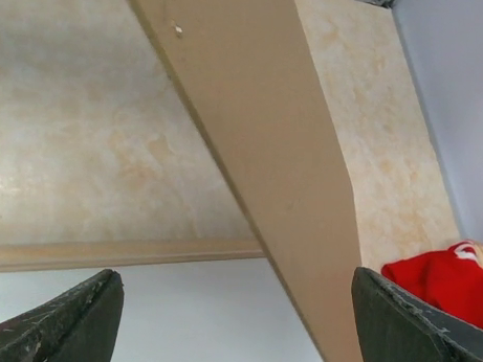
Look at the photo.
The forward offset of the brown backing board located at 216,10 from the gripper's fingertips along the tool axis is 0.07 m.
